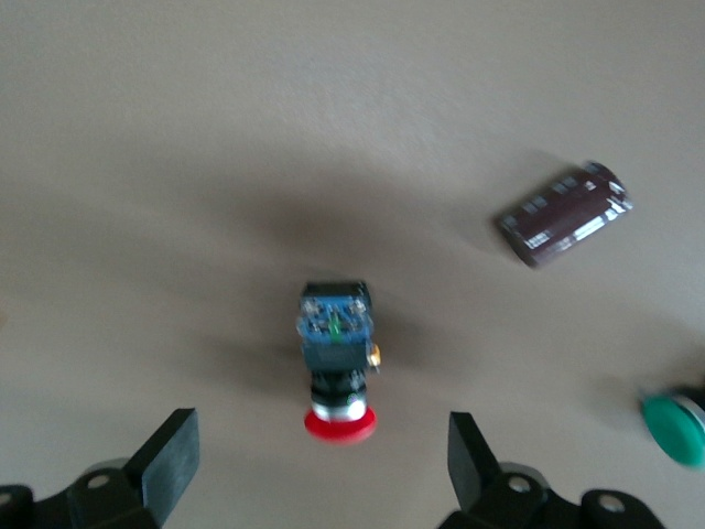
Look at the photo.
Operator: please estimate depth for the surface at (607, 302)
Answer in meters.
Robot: That's 0.231 m.
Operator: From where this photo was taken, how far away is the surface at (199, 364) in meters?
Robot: The depth is 0.239 m.
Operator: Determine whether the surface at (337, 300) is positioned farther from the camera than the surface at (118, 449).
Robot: No
